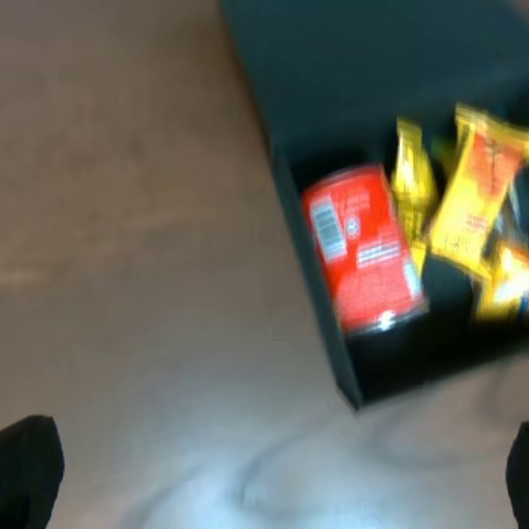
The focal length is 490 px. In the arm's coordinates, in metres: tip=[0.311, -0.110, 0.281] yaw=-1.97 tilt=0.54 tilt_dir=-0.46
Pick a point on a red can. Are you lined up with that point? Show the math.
Red can: at (373, 280)
Going straight down, the gripper lands at: (266, 344)
Offset right in the picture ≈ 0.069 m
Offset up in the picture ≈ 0.047 m
Picture right, in the arm's axes = (cos(yaw), sin(yaw)) = (cos(-1.97), sin(-1.97)) = (-0.389, -0.921)
Picture up, in the arm's axes = (-sin(yaw), cos(yaw)) = (0.921, -0.389)
Move = offset right × picture right + offset up × picture up = 0.069 × (-0.389, -0.921) + 0.047 × (0.921, -0.389) = (0.016, -0.082) m
Target = tip + move = (0.311, -0.110) + (0.016, -0.082) = (0.327, -0.192) m
Distance to move = √(0.016² + (-0.082)²) = 0.084 m
Lined up (within 0.02 m)? 0.084 ≥ 0.02, so no
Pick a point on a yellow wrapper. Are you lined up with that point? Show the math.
Yellow wrapper: at (496, 145)
Going straight down, the gripper lands at: (266, 344)
Offset right in the picture ≈ 0.161 m
Offset up in the picture ≈ 0.145 m
Picture right, in the arm's axes = (cos(yaw), sin(yaw)) = (cos(-1.97), sin(-1.97)) = (-0.389, -0.921)
Picture up, in the arm's axes = (-sin(yaw), cos(yaw)) = (0.921, -0.389)
Move = offset right × picture right + offset up × picture up = 0.161 × (-0.389, -0.921) + 0.145 × (0.921, -0.389) = (0.071, -0.205) m
Target = tip + move = (0.311, -0.110) + (0.071, -0.205) = (0.382, -0.315) m
Distance to move = √(0.071² + (-0.205)²) = 0.217 m
Lined up (within 0.02 m)? 0.217 ≥ 0.02, so no
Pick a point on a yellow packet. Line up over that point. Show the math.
Yellow packet: at (414, 179)
Going straight down, the gripper lands at: (266, 344)
Offset right in the picture ≈ 0.107 m
Offset up in the picture ≈ 0.123 m
Picture right, in the arm's axes = (cos(yaw), sin(yaw)) = (cos(-1.97), sin(-1.97)) = (-0.389, -0.921)
Picture up, in the arm's axes = (-sin(yaw), cos(yaw)) = (0.921, -0.389)
Move = offset right × picture right + offset up × picture up = 0.107 × (-0.389, -0.921) + 0.123 × (0.921, -0.389) = (0.072, -0.146) m
Target = tip + move = (0.311, -0.110) + (0.072, -0.146) = (0.383, -0.256) m
Distance to move = √(0.072² + (-0.146)²) = 0.163 m
Lined up before the move (within 0.02 m)? 0.163 ≥ 0.02, so no
